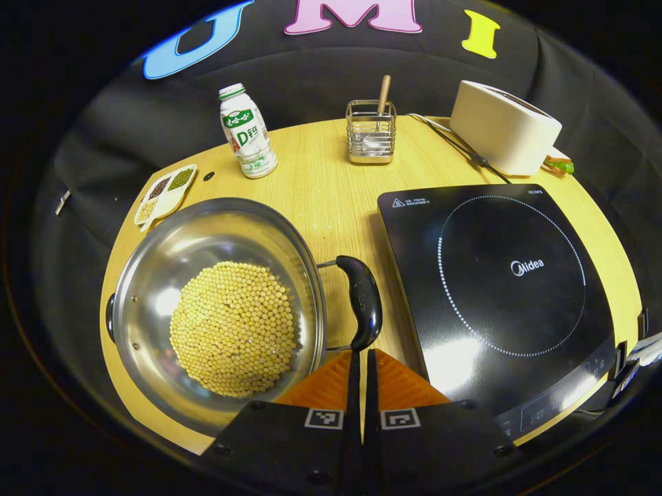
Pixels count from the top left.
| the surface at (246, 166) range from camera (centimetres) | 34 |
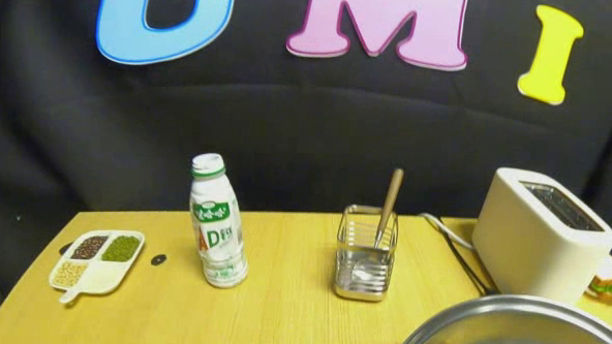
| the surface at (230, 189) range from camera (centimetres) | 41 |
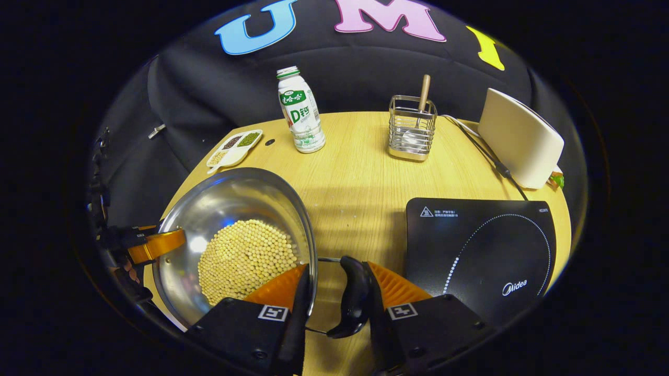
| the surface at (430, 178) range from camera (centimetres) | 24 |
